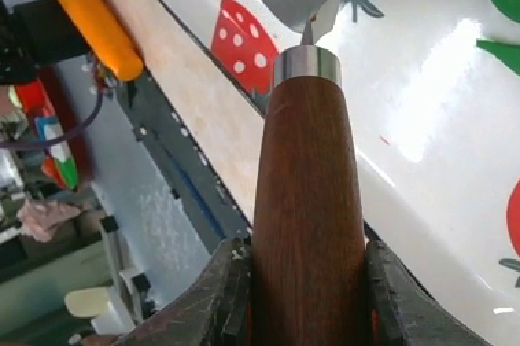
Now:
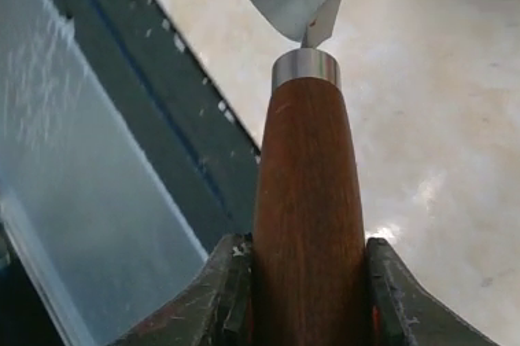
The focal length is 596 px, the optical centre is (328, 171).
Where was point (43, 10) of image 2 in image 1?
[157, 177]
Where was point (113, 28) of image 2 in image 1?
[210, 215]
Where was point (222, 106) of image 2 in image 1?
hidden
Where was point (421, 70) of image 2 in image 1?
out of view
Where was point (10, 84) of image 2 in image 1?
[145, 218]
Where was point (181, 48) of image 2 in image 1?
hidden
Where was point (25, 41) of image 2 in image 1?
[150, 193]
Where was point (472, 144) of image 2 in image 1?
out of view
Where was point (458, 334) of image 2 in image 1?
on the gripper
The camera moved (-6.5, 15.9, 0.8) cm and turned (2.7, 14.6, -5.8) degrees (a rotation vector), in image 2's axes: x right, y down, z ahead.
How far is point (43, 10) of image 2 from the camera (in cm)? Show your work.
In image 1: (157, 177)
Lens distortion: small
Corrected for the turn = (157, 177) rotated by (-2.7, -14.6, 5.8) degrees = (-26, 180)
Disparity in y = 180 - 10 = 170 px
Pixels from centre = 180 - 171 = 9 px
Depth = (focal length * move down - pixels from centre * move ahead) / disparity = (596 * 15.9 - 9 * 0.8) / 170 = (9476.4 - 7.2) / 170 = 9469.2 / 170 = 55.7 cm
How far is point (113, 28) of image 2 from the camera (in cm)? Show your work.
In image 1: (210, 215)
Lens distortion: small
Corrected for the turn = (210, 215) rotated by (-2.7, -14.6, 5.8) degrees = (33, 227)
Disparity in y = 227 - 28 = 199 px
Pixels from centre = 227 - 171 = 56 px
Depth = (focal length * move down - pixels from centre * move ahead) / disparity = (596 * 15.9 - 56 * 0.8) / 199 = (9476.4 - 44.8) / 199 = 9431.6 / 199 = 47.4 cm
